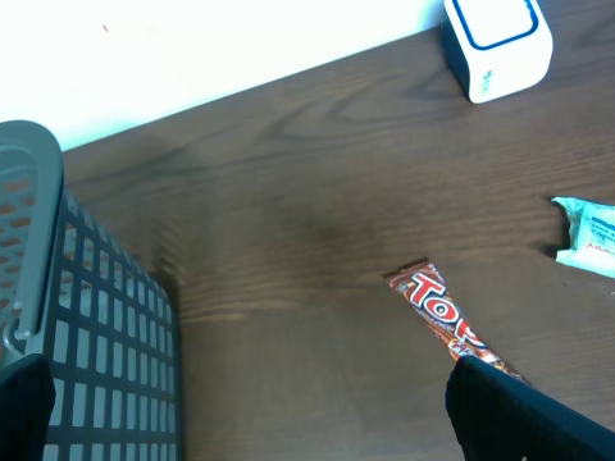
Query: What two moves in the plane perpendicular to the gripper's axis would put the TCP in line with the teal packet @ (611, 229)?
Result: It's 33.9 cm to the right and 9.4 cm down.
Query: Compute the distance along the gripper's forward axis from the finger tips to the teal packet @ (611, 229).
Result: Approximately 27.3 cm.
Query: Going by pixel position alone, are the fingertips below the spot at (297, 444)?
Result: No.
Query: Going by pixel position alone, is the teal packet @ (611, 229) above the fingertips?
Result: Yes.
